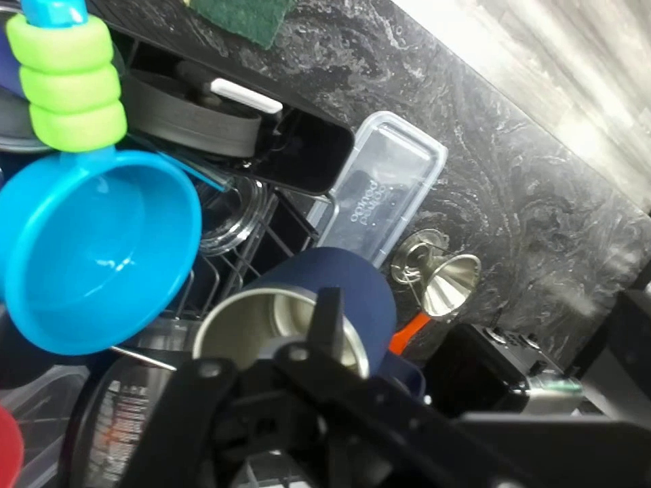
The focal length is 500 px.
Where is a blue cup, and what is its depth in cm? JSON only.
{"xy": [92, 222], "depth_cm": 30.5}
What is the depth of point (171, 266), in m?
0.327
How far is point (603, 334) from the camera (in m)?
1.436
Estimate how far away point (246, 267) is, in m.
0.485
